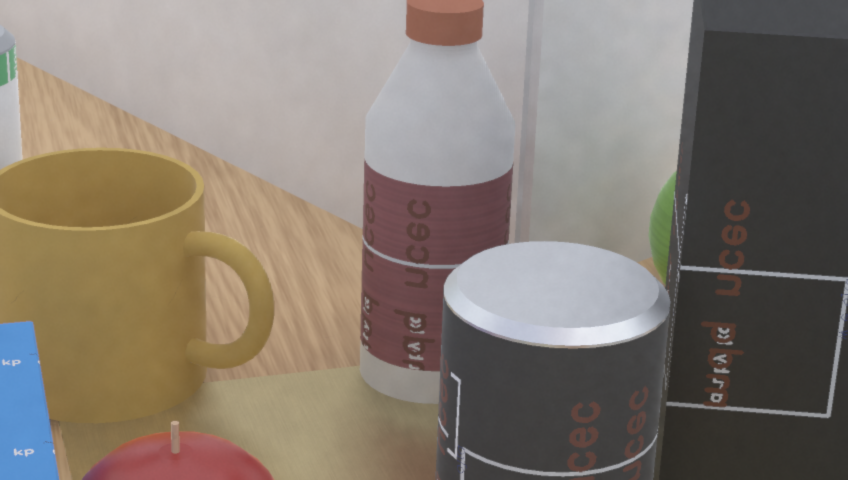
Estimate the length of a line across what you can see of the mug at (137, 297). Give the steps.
True size ≈ 11.5 cm
Edges: (137, 150), (137, 418)
Size in pixels = 418 - 150 = 268 px
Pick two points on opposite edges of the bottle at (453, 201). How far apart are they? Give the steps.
True size ≈ 5.9 cm
Edges: (363, 199), (510, 203)
Size in pixels = √((510 - 363)² + (203 - 199)²) = 147 px
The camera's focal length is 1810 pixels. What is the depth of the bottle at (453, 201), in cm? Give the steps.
Depth = focal length × true size / size in pixels = 1810 × 5.9 / 147 = 72.6 cm
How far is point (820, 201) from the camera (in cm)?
59.7
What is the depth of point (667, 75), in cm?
84.6
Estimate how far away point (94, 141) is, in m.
1.002
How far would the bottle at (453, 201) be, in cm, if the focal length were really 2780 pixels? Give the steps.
Depth = focal length × true size / size in pixels = 2780 × 5.9 / 147 = 111.6 cm
